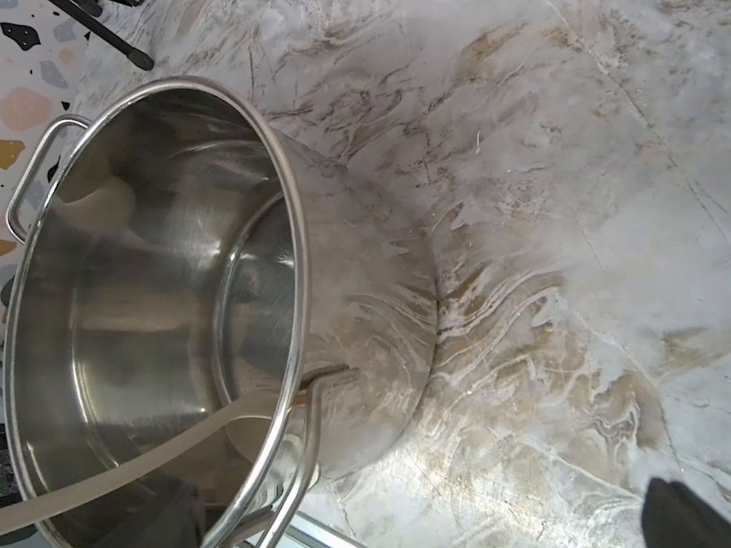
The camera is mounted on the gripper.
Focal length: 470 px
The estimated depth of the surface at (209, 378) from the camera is 46.2 cm.
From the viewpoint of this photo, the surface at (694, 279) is 26.8 cm away.
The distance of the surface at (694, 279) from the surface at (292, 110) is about 37.8 cm.
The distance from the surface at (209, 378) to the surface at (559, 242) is 33.1 cm.
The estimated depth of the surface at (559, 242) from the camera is 31.6 cm.
